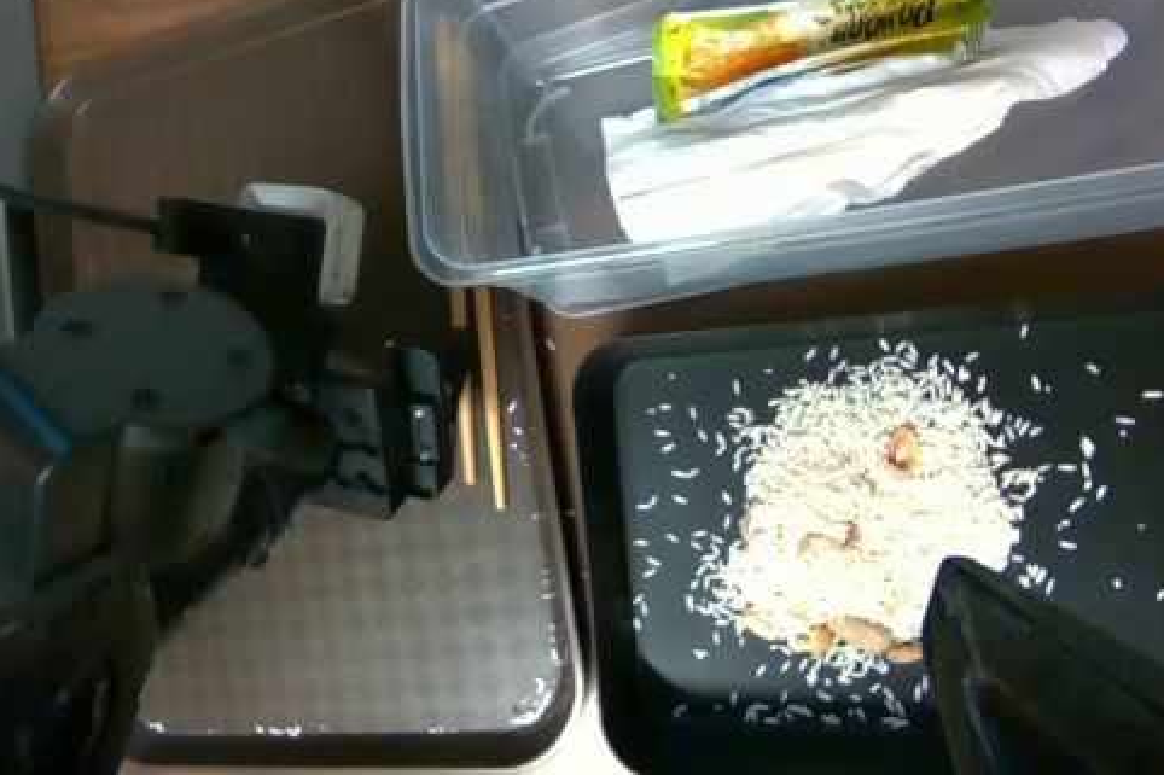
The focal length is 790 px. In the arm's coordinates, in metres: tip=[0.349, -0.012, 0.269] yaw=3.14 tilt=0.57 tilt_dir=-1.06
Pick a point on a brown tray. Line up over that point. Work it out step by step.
Brown tray: at (377, 653)
Going straight down, the gripper lands at: (715, 449)
Error right in the image ~ -0.170 m
Error up in the image ~ -0.109 m
Image right, in the arm's axes = (cos(yaw), sin(yaw)) = (cos(3.14), sin(3.14)) = (-1.000, 0.002)
Image up, in the arm's axes = (-sin(yaw), cos(yaw)) = (-0.002, -1.000)
Move = error right * image right + error up * image up = -0.170 * (-1.000, 0.002) + (-0.109) * (-0.002, -1.000) = (0.170, 0.109) m
Target = tip + move = (0.349, -0.012) + (0.170, 0.109) = (0.519, 0.097) m
Length of the move = sqrt(0.170**2 + 0.109**2) = 0.202 m
Lined up before the move (within 0.02 m)? 0.202 >= 0.02, so no
